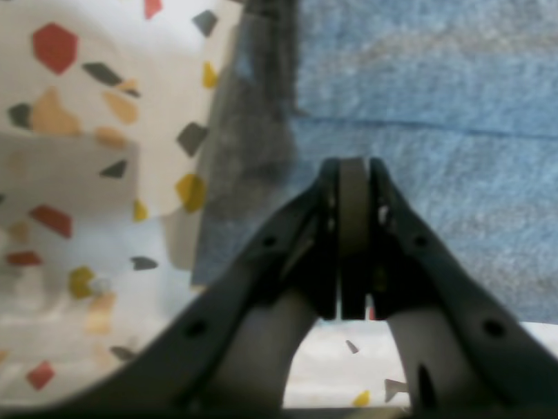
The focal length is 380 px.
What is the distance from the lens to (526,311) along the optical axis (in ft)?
0.532

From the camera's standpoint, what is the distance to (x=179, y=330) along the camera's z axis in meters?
0.070

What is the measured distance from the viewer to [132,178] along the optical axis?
5.90 inches

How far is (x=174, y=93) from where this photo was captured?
5.50 inches

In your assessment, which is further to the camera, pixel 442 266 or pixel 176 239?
pixel 176 239

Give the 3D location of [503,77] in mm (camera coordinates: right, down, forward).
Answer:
(73, -43, 110)

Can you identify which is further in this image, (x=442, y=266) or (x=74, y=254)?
(x=74, y=254)

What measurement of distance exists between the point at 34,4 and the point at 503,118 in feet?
0.517

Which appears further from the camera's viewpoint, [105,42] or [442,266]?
[105,42]

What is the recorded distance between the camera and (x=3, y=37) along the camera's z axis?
134 millimetres

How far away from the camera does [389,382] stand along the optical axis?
17.3cm

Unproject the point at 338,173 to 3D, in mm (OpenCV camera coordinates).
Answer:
(18, -11, 108)

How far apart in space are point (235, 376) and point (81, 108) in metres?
0.113

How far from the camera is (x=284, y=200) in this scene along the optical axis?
151 mm

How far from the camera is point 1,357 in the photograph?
6.40 inches

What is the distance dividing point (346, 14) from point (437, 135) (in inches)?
2.57

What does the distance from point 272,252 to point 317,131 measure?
0.233 feet

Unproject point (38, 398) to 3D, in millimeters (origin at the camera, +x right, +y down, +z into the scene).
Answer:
(-91, 73, 163)

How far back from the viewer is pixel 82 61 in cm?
13.6

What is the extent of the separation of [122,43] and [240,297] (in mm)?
103
